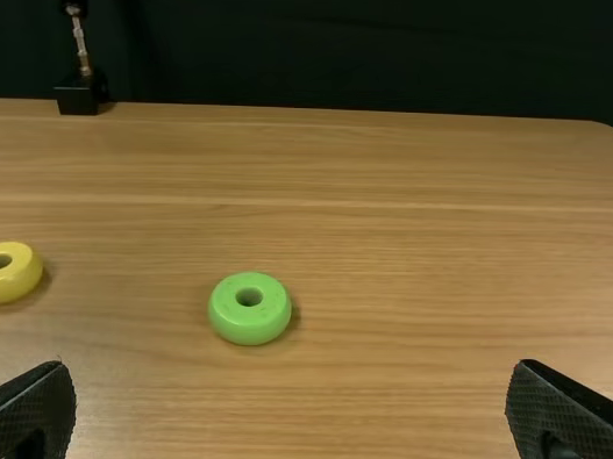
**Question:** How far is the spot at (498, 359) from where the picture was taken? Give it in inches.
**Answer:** around 11.4 in

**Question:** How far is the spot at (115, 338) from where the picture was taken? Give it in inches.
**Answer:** around 10.9 in

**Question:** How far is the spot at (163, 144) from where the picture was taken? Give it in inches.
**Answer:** around 19.3 in

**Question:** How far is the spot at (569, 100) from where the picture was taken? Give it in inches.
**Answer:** around 26.3 in

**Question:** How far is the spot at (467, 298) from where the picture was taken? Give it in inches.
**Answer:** around 13.0 in

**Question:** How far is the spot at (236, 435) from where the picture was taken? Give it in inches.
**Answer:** around 9.3 in

